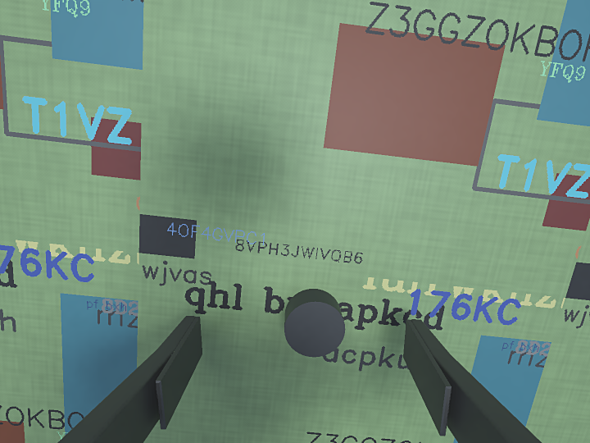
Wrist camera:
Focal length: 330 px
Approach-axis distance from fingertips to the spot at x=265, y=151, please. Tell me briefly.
9 millimeters along the approach axis.
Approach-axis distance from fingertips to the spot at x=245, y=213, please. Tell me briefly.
9 millimeters along the approach axis.
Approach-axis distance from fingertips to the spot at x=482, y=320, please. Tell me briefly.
12 millimeters along the approach axis.
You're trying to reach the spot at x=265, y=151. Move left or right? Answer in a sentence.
The answer is left.
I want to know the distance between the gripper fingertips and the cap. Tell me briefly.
Something like 9 millimeters.
